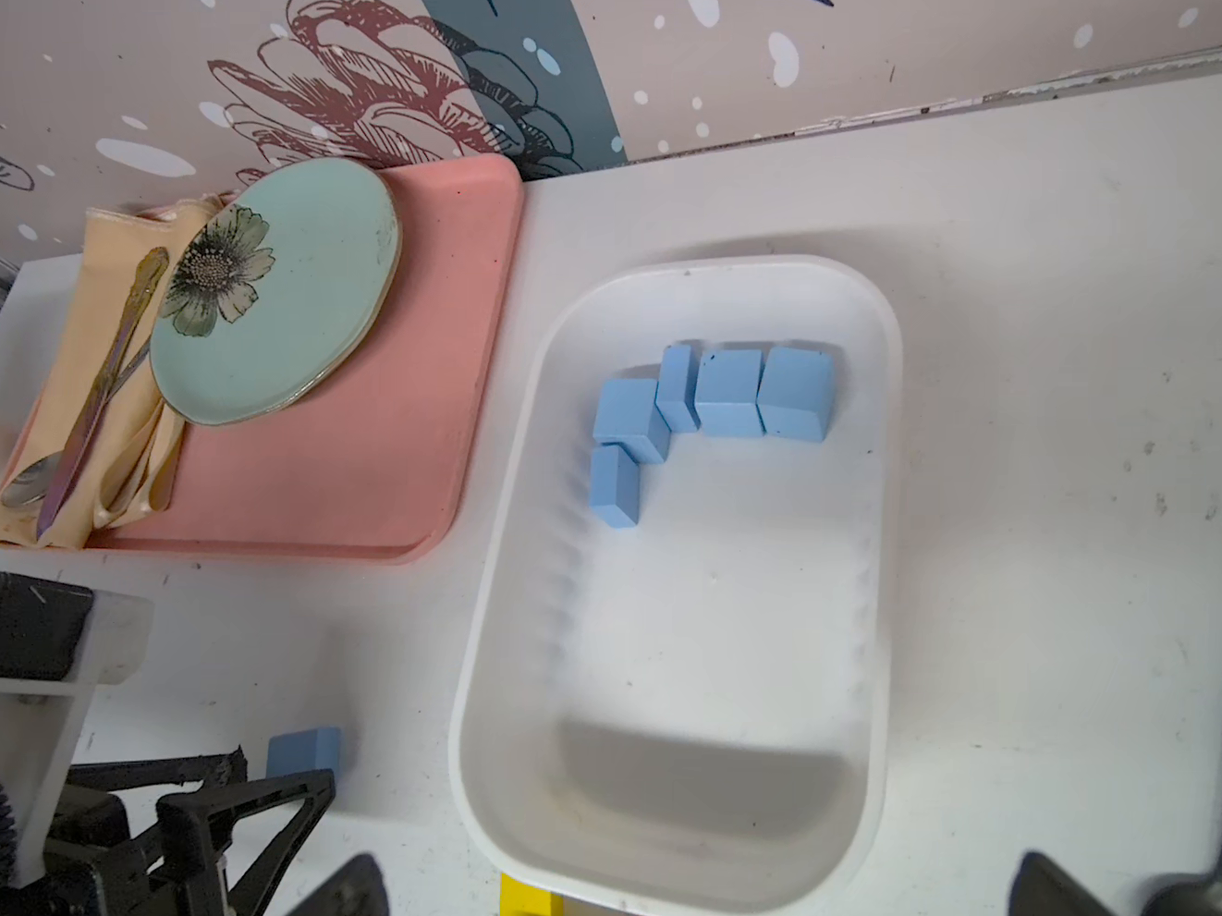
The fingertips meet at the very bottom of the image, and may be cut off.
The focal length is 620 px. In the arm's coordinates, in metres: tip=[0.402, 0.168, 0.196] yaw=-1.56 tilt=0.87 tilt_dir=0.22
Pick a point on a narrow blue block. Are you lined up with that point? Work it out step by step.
Narrow blue block: pixel (626, 423)
Spot straight below the gripper: (805, 829)
Offset right in the picture ≈ -0.074 m
Offset up in the picture ≈ 0.169 m
Picture right, in the arm's axes = (cos(yaw), sin(yaw)) = (cos(-1.56), sin(-1.56)) = (0.011, -1.000)
Picture up, in the arm's axes = (-sin(yaw), cos(yaw)) = (1.000, 0.011)
Move = offset right * picture right + offset up * picture up = -0.074 * (0.011, -1.000) + 0.169 * (1.000, 0.011) = (0.168, 0.076) m
New position = tip + move = (0.402, 0.168) + (0.168, 0.076) = (0.570, 0.244) m
Distance to move = sqrt(0.168^2 + 0.076^2) = 0.184 m
Lined up (within 0.02 m)? 0.184 >= 0.02, so no
